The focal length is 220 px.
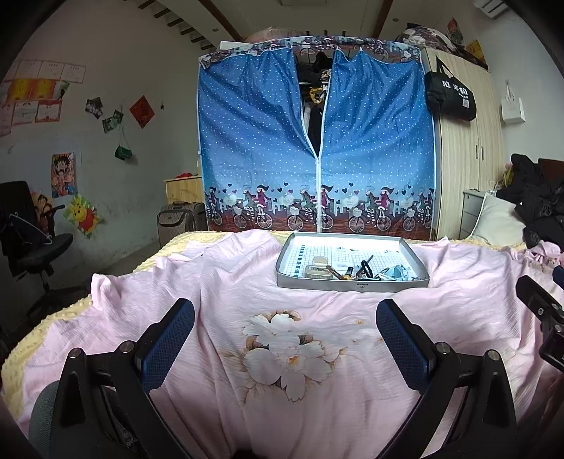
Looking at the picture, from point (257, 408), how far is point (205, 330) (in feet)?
0.46

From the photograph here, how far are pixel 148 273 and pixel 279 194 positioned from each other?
0.96 m

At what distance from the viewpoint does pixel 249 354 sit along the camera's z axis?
0.23 metres

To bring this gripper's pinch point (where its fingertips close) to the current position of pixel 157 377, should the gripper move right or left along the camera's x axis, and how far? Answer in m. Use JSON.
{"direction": "left", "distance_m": 0.050}

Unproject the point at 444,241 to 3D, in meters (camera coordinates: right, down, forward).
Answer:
(0.526, 0.010, 0.565)

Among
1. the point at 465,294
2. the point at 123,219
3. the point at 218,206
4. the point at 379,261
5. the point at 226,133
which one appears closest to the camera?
the point at 465,294

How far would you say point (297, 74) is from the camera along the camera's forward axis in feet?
3.46

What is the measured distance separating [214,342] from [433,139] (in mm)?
1495

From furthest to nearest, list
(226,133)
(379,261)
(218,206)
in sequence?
(218,206), (226,133), (379,261)

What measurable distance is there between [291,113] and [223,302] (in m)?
1.14

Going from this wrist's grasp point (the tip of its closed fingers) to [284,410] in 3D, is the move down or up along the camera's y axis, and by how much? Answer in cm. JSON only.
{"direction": "down", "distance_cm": 13.6}

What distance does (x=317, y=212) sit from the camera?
1.25m

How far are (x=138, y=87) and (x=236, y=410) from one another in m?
2.94

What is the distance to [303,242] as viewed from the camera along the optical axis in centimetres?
66.6

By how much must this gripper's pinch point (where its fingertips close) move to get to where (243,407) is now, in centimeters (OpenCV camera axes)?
(-3.9, 12.9, 3.0)

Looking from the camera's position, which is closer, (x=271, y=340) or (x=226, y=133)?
(x=271, y=340)

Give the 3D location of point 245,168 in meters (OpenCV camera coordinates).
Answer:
(-0.230, -0.424, 1.261)

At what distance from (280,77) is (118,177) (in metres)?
1.81

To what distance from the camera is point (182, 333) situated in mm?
91

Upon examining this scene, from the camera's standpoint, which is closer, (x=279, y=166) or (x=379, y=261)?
(x=379, y=261)

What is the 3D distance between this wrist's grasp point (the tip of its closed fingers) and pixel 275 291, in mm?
305

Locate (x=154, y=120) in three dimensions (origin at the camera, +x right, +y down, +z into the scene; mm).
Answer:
(-1591, -1457, 2045)

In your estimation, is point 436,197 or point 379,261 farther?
point 436,197

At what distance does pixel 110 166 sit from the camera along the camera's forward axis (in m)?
1.55

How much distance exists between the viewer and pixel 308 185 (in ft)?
3.98

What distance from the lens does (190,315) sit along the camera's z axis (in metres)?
0.10

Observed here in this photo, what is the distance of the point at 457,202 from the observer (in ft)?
3.66
